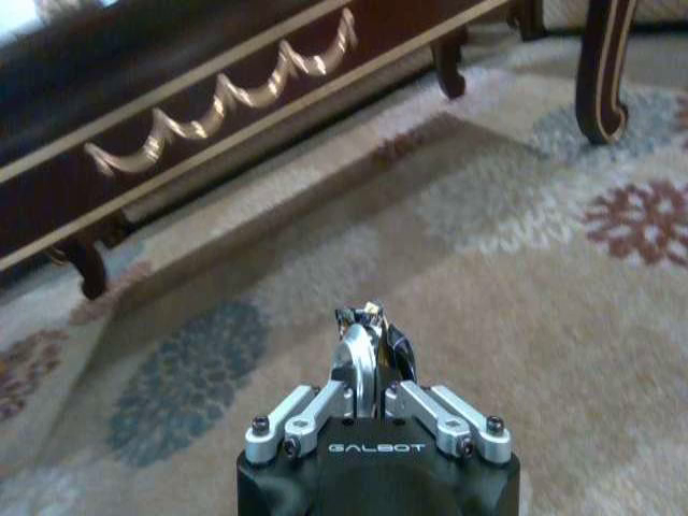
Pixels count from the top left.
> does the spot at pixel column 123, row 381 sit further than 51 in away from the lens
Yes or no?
No.
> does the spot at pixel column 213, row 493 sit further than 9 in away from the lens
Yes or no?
Yes.
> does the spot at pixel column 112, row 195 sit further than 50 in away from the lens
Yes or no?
No.
